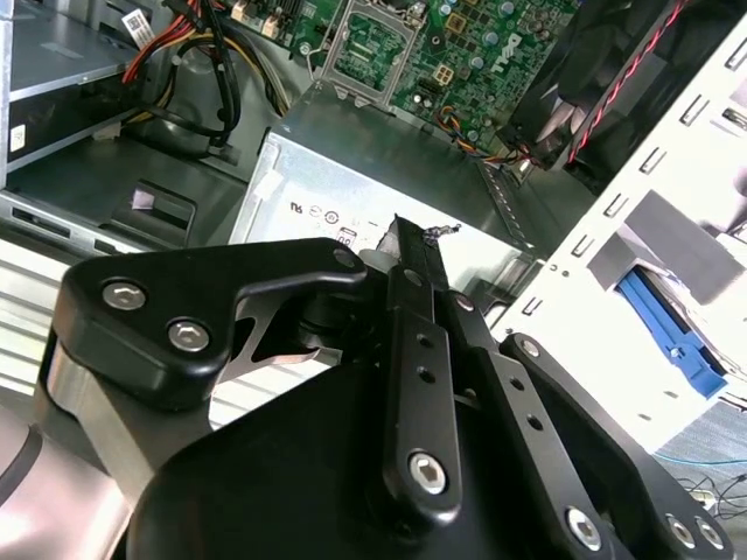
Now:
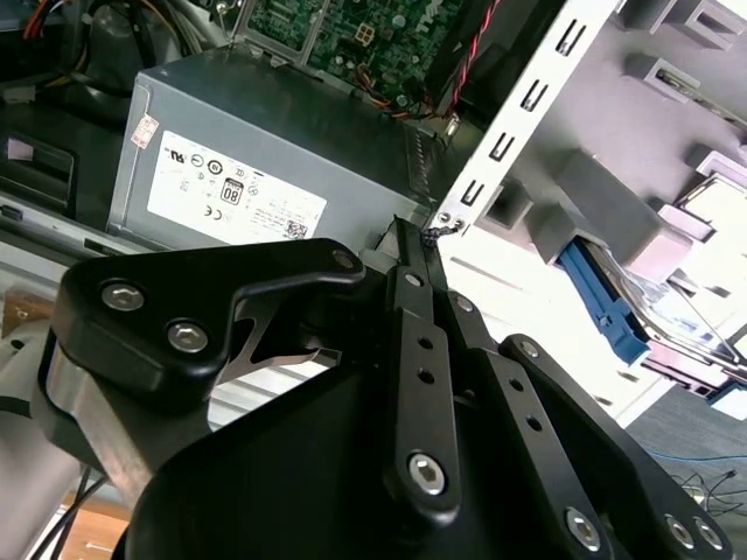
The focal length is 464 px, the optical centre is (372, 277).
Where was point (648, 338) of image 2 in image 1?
[724, 372]
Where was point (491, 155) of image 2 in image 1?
[605, 213]
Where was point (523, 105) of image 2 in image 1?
[641, 169]
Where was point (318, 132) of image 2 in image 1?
[419, 179]
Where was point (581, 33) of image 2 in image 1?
[705, 107]
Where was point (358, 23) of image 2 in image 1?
[436, 64]
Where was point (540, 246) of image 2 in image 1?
[598, 273]
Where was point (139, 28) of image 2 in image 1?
[225, 68]
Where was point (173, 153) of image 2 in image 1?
[292, 204]
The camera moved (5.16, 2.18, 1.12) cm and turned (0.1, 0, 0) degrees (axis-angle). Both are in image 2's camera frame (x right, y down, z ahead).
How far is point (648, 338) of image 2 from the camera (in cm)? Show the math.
In image 1: (724, 372)
Lens distortion: small
With the camera's turn undone = (724, 372) rotated by (-0.1, 0, 0) degrees = (724, 373)
Shift in x = 724 - 648 = 76 px
Pixels from centre = 724 - 372 = 352 px
Depth = (focal length * move right - pixels from centre * move ahead) / shift = (464 * 5.16 - 352 * 1.12) / 76 = (2394.24 - 394.24) / 76 = 2000 / 76 = 26.3 cm
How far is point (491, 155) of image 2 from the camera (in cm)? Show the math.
In image 1: (605, 213)
Lens distortion: small
With the camera's turn undone = (605, 213) rotated by (-0.1, 0, 0) degrees = (605, 214)
Shift in x = 605 - 491 = 114 px
Pixels from centre = 605 - 372 = 233 px
Depth = (focal length * move right - pixels from centre * move ahead) / shift = (464 * 5.16 - 233 * 1.12) / 114 = (2394.24 - 260.96) / 114 = 2133.28 / 114 = 18.7 cm
